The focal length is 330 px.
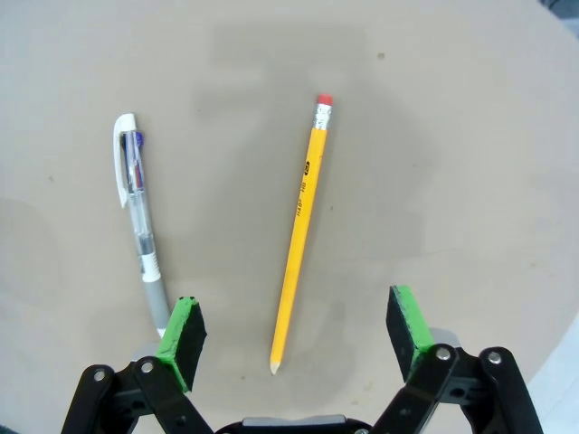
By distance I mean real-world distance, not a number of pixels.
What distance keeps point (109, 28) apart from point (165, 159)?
0.08 metres

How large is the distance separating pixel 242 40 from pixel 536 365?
404mm

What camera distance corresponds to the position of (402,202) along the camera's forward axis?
17.9 cm

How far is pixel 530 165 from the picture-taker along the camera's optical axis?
0.579ft

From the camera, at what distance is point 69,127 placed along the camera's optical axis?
148mm

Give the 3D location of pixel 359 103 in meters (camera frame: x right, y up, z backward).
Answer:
(0.035, 0.062, -0.158)

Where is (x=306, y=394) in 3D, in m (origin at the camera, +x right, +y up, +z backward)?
(0.012, -0.134, -0.234)

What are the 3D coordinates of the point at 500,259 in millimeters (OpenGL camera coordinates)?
(151, -26, -202)

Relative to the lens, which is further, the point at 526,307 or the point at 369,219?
the point at 526,307

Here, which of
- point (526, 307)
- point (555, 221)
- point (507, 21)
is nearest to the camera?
point (507, 21)

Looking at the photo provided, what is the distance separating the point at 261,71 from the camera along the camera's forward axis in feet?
0.49

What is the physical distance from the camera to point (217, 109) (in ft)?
0.50

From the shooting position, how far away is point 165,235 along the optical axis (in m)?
0.18

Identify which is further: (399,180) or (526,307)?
(526,307)

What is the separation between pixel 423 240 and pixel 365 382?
126mm

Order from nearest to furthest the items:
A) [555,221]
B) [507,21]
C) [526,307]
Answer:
[507,21] → [555,221] → [526,307]

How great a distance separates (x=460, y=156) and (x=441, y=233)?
0.05m

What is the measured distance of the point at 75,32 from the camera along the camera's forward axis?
12.8 cm

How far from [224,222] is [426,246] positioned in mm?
122

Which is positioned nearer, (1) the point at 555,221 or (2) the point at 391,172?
(2) the point at 391,172

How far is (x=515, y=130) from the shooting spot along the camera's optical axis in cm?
16.7

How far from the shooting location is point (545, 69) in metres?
0.15

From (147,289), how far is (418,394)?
15.9 centimetres
